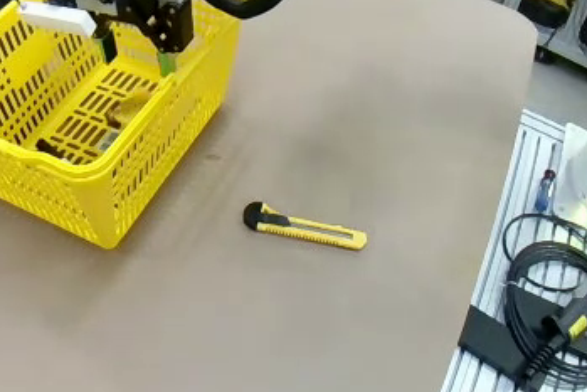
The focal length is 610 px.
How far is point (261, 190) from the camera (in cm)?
73.2
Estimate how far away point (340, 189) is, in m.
0.738
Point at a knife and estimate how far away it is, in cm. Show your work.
Pixel: (305, 229)
Edge pixels: (242, 213), (365, 244)
Size in the image = sqrt((365 - 242)**2 + (244 - 213)**2) = 127 px
Actual size ~ 14.5 cm
Depth = focal length * actual size / size in the image = 610 * 14.5 / 127 = 69.6 cm
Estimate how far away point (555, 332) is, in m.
0.772
